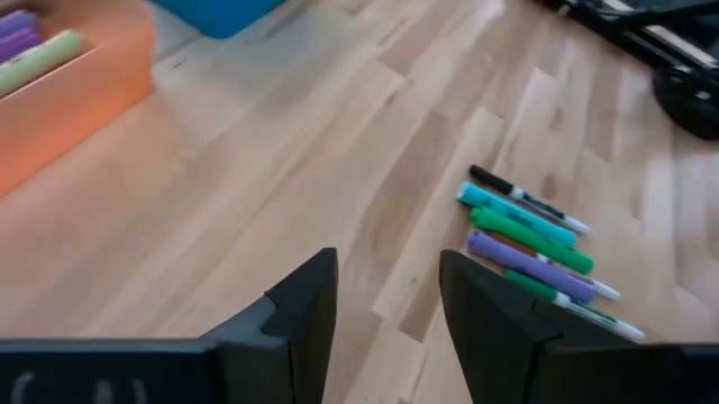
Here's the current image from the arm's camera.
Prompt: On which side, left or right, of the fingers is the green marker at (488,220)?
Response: right

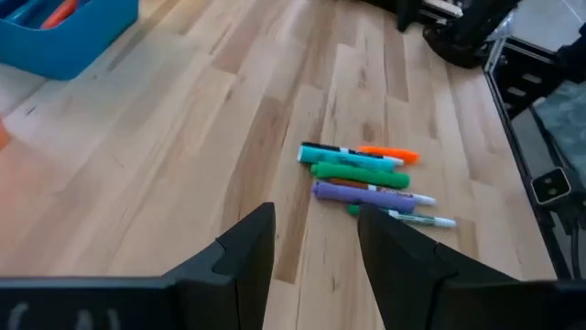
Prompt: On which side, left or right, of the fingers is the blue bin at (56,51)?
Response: left

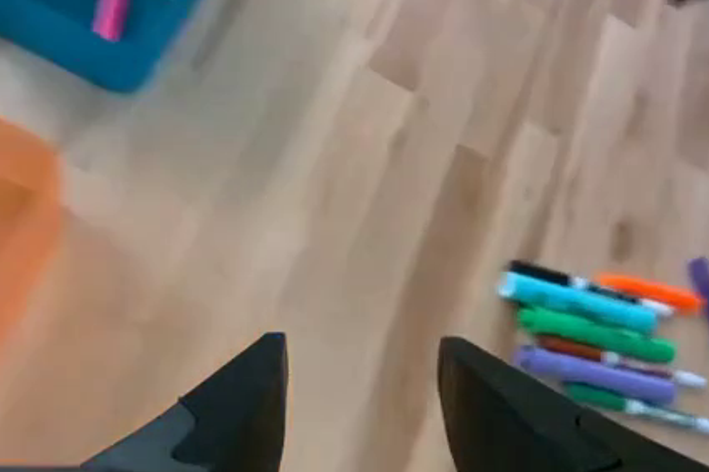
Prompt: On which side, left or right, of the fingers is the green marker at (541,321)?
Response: right

